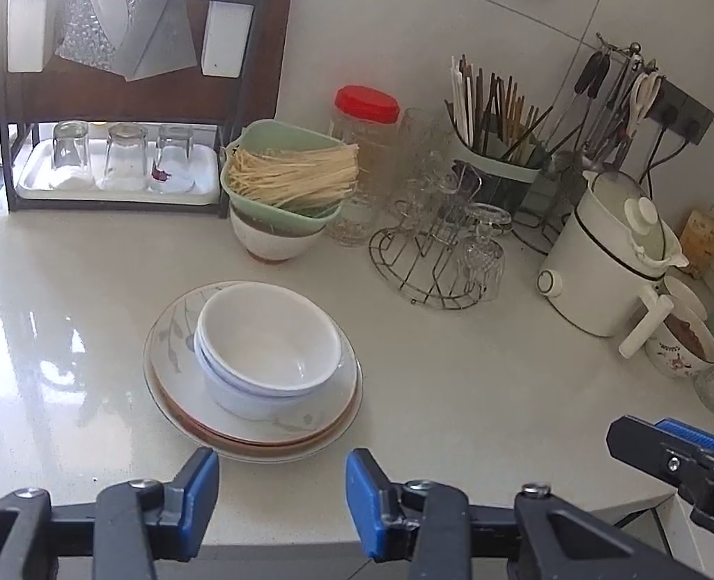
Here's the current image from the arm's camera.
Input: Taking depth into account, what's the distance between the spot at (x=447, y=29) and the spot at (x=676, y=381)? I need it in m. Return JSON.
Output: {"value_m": 0.666}
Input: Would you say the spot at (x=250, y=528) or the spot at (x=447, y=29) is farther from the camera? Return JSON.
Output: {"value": "spot at (x=447, y=29)"}
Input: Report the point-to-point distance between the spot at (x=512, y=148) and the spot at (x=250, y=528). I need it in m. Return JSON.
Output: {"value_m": 0.626}
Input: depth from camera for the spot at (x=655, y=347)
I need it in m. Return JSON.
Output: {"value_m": 0.744}
